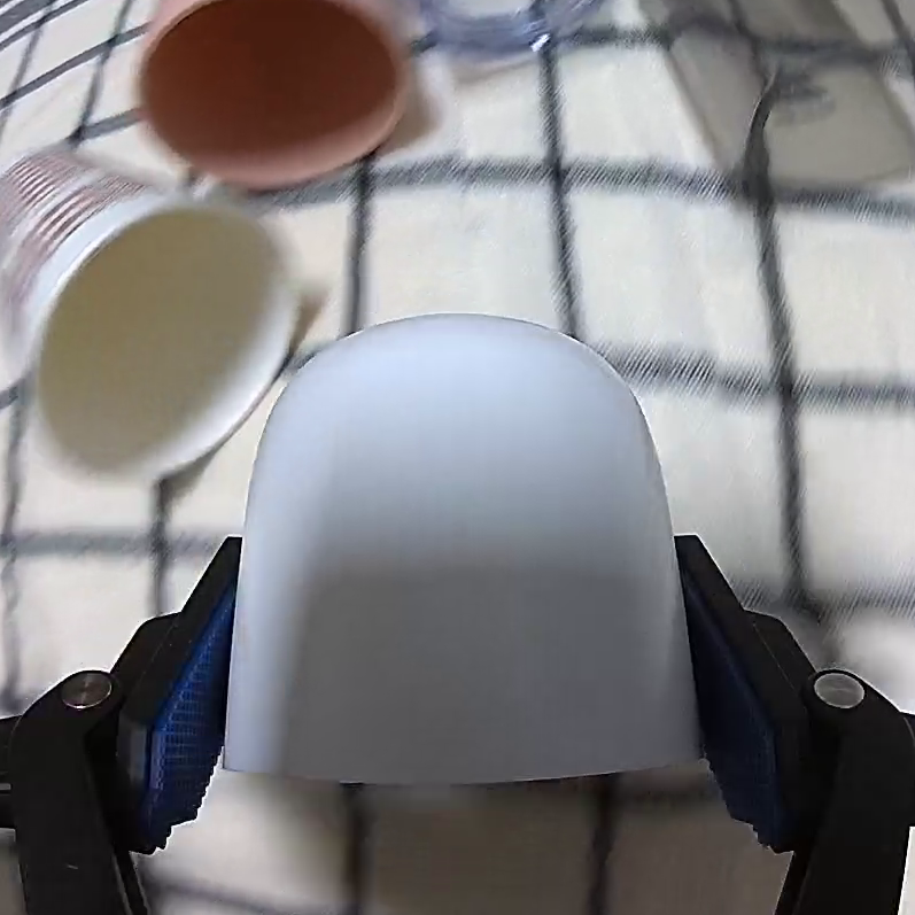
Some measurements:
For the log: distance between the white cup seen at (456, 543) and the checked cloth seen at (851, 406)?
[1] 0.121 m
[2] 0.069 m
1
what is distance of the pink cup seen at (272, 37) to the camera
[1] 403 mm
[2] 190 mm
2
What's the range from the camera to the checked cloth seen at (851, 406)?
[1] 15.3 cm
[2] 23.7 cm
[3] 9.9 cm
1
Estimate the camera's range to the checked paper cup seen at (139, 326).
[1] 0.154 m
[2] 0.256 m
1
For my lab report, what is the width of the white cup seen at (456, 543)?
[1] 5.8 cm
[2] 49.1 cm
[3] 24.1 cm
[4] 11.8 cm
1
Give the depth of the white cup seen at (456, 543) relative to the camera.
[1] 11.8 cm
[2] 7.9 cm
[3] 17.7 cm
2
